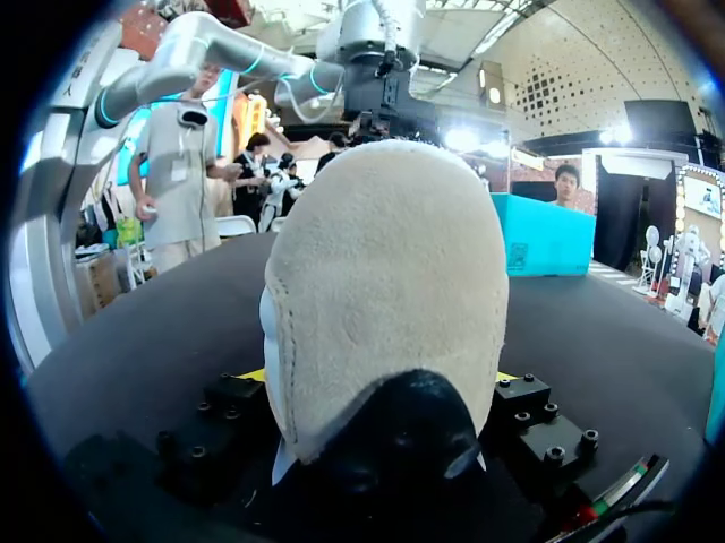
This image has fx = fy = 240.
Q1. Compute the depth of the spot at (552,149) in camera coordinates. Answer in a sentence.
A1. The distance from the camera to the spot at (552,149) is 457.7 cm.

Q2. what is distance of the spot at (444,442) to the camera
Answer in a sentence.
A2. The estimated depth of the spot at (444,442) from the camera is 4.5 cm.

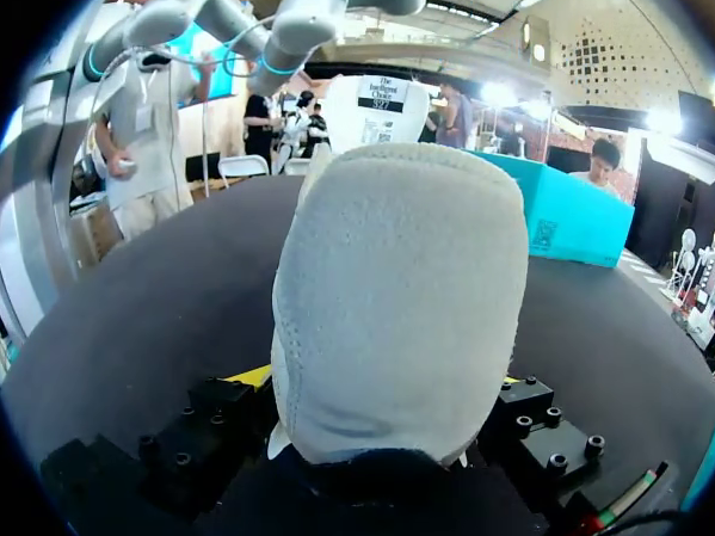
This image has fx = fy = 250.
Q3. Compute the depth of the spot at (290,124) in camera coordinates. Answer in a sentence.
A3. The distance from the camera to the spot at (290,124) is 260.1 cm.

Q4. what is distance of the spot at (290,189) to the camera
Answer in a sentence.
A4. The estimated depth of the spot at (290,189) from the camera is 60.8 cm.

